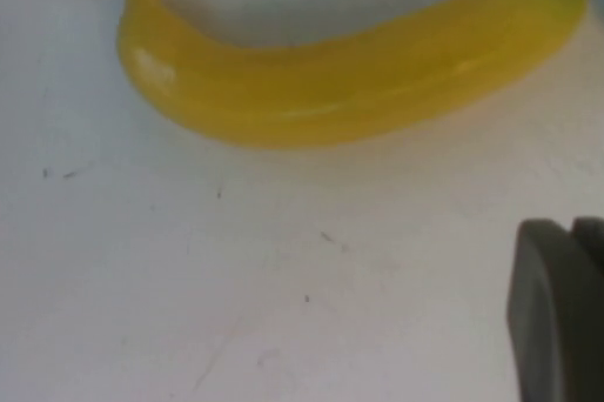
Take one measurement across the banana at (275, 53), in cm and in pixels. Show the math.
Real size ≈ 15.8 cm
Opposite edges: (118, 43), (529, 70)
Size in the image = √((529 − 118)² + (70 − 43)²) = 412 px
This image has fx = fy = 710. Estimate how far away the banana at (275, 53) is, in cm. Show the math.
Depth = focal length × real size / size in the image = 710 × 15.8 / 412 = 27.2 cm
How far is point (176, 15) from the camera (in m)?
0.316
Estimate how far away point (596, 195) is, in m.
0.262
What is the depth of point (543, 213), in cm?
26.5
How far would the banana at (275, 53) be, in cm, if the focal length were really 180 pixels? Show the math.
Depth = focal length × real size / size in the image = 180 × 15.8 / 412 = 6.9 cm
